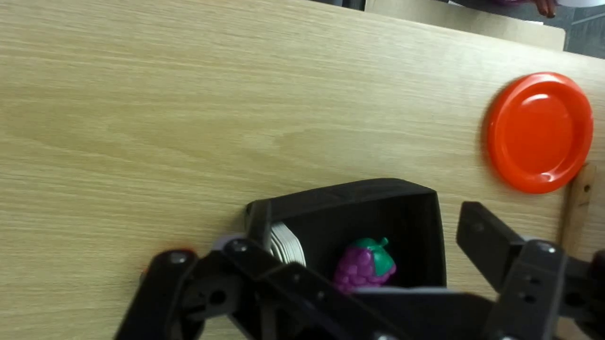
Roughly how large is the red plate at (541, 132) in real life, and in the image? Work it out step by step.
Physical size ≈ 13.4 cm
Edges: (510, 187), (565, 76)
Size in the image = √((565 - 510)² + (187 - 76)²) = 124 px
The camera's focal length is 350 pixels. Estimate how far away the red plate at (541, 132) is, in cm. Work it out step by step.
Distance = focal length · physical size / size in the image = 350 · 13.4 / 124 = 37.8 cm
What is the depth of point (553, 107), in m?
0.391
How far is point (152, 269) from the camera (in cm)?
10.2
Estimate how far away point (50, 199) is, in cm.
29.5
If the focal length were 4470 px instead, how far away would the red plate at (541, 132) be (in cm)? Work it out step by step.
Distance = focal length · physical size / size in the image = 4470 · 13.4 / 124 = 483.0 cm
